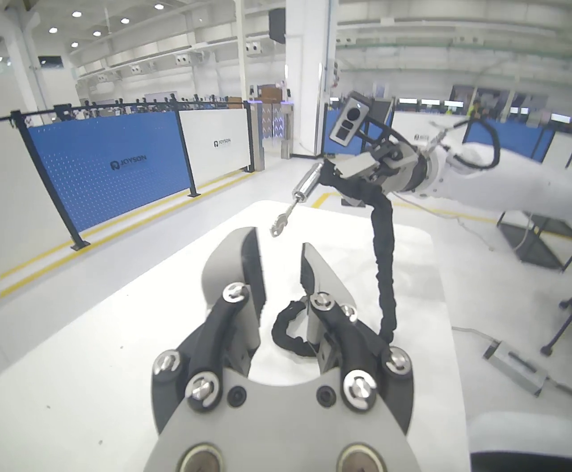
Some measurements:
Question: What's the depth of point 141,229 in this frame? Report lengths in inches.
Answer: approx. 81.7 in

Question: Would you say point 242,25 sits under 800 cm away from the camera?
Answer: yes

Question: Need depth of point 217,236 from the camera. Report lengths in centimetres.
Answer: approx. 58.1 cm

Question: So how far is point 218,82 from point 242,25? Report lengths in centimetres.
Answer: approx. 137.7 cm

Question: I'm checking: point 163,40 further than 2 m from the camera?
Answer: yes

